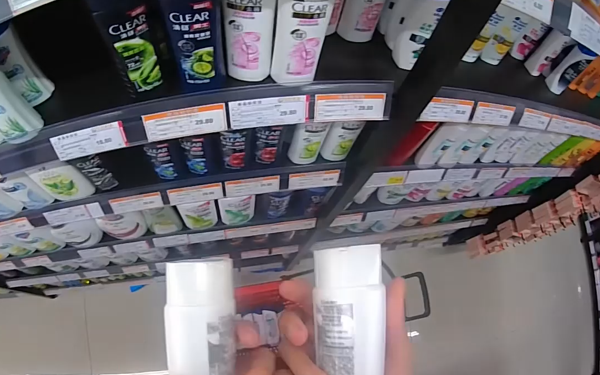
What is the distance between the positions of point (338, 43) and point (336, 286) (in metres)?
0.36

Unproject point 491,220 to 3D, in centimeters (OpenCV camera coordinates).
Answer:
(87.9, 9.9, 136.2)

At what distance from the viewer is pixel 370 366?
0.647ft

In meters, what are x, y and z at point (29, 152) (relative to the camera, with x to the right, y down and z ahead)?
(-0.327, -0.061, 0.326)

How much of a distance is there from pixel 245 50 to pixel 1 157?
333mm

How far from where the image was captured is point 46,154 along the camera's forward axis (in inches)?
13.25

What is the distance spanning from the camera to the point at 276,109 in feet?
1.30

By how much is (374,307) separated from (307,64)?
0.879ft

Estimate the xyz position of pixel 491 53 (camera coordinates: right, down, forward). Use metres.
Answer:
(0.340, -0.242, 0.490)

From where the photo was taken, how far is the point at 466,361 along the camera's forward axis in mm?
1342

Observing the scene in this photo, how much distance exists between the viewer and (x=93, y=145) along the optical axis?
1.160 ft

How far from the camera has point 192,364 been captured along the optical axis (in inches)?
6.97

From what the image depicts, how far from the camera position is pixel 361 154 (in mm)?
554

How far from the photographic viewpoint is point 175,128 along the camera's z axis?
37.5cm

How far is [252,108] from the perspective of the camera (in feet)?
1.27

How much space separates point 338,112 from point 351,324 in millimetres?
284
